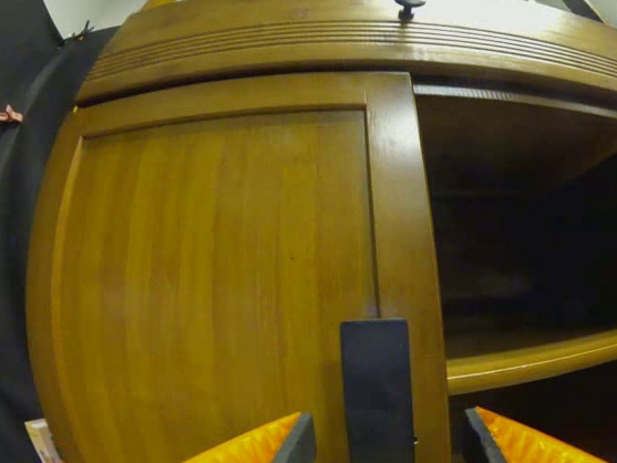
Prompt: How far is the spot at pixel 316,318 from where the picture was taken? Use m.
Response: The distance from the camera to the spot at pixel 316,318 is 0.177 meters.

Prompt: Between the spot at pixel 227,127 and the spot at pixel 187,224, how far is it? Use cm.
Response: The distance separating the spot at pixel 187,224 and the spot at pixel 227,127 is roughly 7.2 centimeters.

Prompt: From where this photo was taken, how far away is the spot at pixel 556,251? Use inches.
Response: The spot at pixel 556,251 lies at roughly 17.3 inches from the camera.

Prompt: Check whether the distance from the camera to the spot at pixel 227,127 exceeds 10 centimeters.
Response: Yes.

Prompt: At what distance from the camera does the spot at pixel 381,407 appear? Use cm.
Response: The distance between the lens and the spot at pixel 381,407 is 13.0 centimeters.

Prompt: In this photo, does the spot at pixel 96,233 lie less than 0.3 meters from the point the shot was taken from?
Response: Yes.

